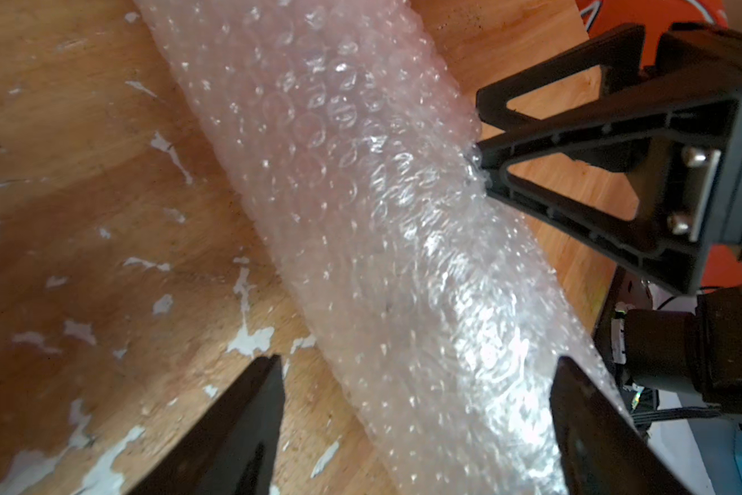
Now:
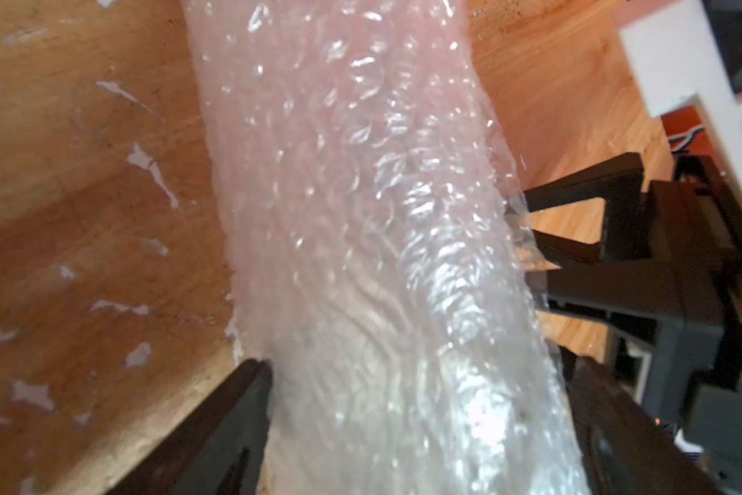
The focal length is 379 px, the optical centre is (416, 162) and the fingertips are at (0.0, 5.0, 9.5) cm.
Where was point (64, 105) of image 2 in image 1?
[100, 99]
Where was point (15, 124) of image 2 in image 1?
[63, 113]
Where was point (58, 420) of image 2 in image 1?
[100, 353]
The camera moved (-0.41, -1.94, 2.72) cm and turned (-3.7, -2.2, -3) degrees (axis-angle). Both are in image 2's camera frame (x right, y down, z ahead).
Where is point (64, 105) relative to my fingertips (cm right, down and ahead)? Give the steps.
Match in image 1: (100, 99)
Lens distortion: small
Corrected for the turn = (100, 99) rotated by (3.7, 2.2, 3) degrees = (124, 60)
Parallax in x = 124 − 64 = 60 px
Pixels from centre = 124 − 416 = -292 px
Depth = (focal length × move right − pixels from centre × move ahead) ÷ parallax = (379 × (-0.41) − (-292) × 2.72) ÷ 60 = (-155.39 − (-794.24)) ÷ 60 = 638.85 ÷ 60 = 10.6 cm
Right of the camera = (x − centre x) × depth ÷ focal length = (64 − 416) × 10.6 ÷ 379 = -9.8 cm
Down from the camera = (y − centre y) × depth ÷ focal length = (105 − 162) × 10.6 ÷ 379 = -1.6 cm
Offset = (right, down, depth) − fingertips = (-9.8, -1.6, 10.6) − (0.0, 5.0, 9.5) = (-9.8, -6.6, 1.1) cm
Between the fingers? no
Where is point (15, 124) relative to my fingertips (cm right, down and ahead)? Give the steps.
Match in image 1: (63, 113)
Lens distortion: small
Corrected for the turn = (63, 113) rotated by (3.7, 2.2, 3) degrees = (89, 72)
Parallax in x = 89 − 15 = 74 px
Pixels from centre = 89 − 416 = -327 px
Depth = (focal length × move right − pixels from centre × move ahead) ÷ parallax = (379 × (-0.41) − (-327) × 2.72) ÷ 74 = (-155.39 − (-889.44)) ÷ 74 = 734.05 ÷ 74 = 9.9 cm
Right of the camera = (x − centre x) × depth ÷ focal length = (15 − 416) × 9.9 ÷ 379 = -10.5 cm
Down from the camera = (y − centre y) × depth ÷ focal length = (124 − 162) × 9.9 ÷ 379 = -1.0 cm
Offset = (right, down, depth) − fingertips = (-10.5, -1.0, 9.9) − (0.0, 5.0, 9.5) = (-10.5, -6.0, 0.4) cm
Between the fingers? no
